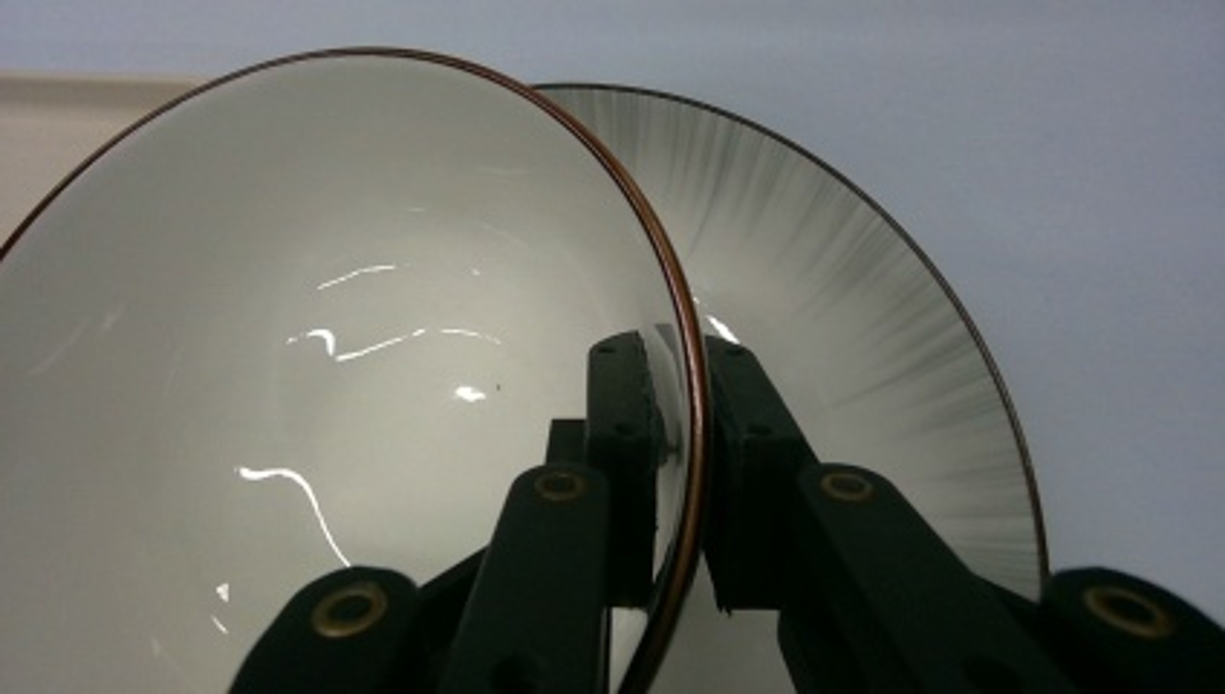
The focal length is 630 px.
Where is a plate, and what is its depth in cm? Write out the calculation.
Location: (882, 333)
Opposite edges: (653, 94), (1045, 562)
Span in the image = √((1045 - 653)² + (562 - 94)²) = 610 px
Real span ≈ 11.6 cm
Distance from the camera = focal length × real span / span in the image = 630 × 11.6 / 610 = 12.0 cm
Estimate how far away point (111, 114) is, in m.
0.193
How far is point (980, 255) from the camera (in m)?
0.136
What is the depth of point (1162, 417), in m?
0.122
